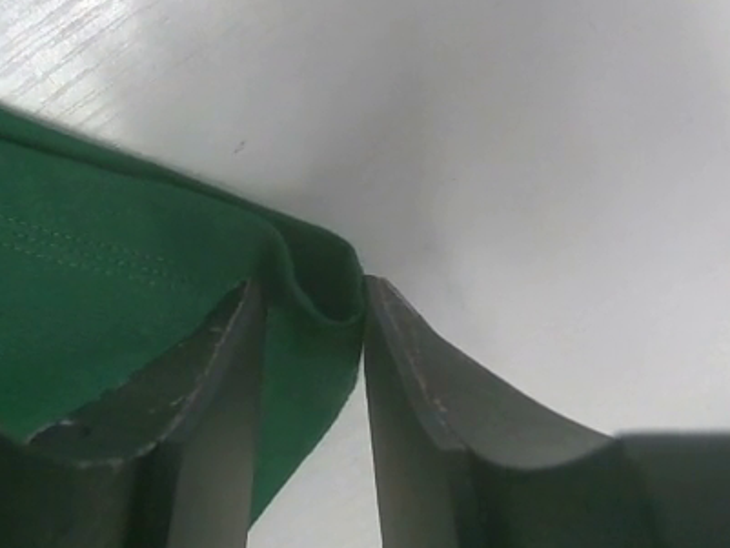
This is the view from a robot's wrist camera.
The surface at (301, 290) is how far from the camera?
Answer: The camera is 14.7cm from the surface at (301, 290).
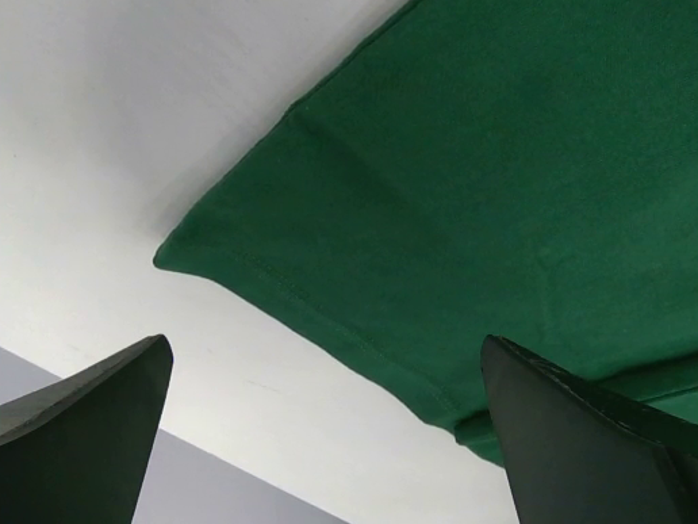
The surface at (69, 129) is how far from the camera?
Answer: The camera is 17.1cm from the surface at (69, 129).
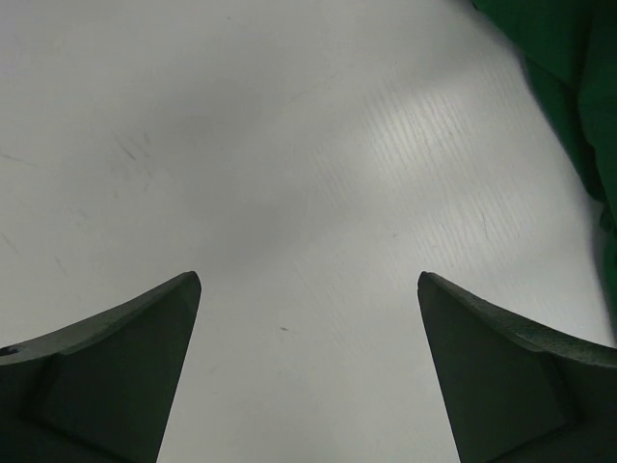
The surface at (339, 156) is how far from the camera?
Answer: The camera is 31.2cm from the surface at (339, 156).
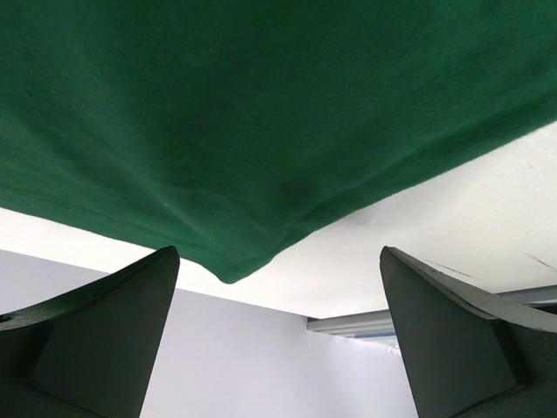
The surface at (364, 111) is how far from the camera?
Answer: The camera is 8.4cm from the surface at (364, 111).
